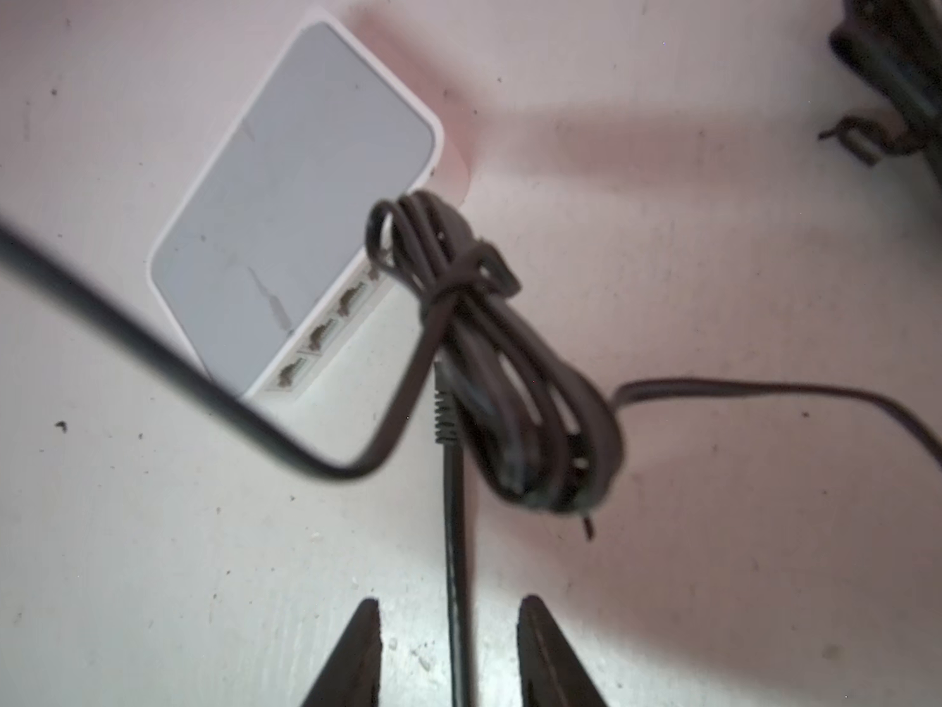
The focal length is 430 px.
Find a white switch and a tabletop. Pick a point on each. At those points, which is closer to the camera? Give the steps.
White switch: at (293, 197), depth ≈ 12.9 cm
Tabletop: at (89, 592), depth ≈ 19.0 cm
Compare the depths: 12.9 < 19.0
Closer to the camera: white switch
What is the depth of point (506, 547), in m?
0.123
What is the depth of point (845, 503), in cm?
9.5
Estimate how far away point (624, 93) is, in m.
0.116
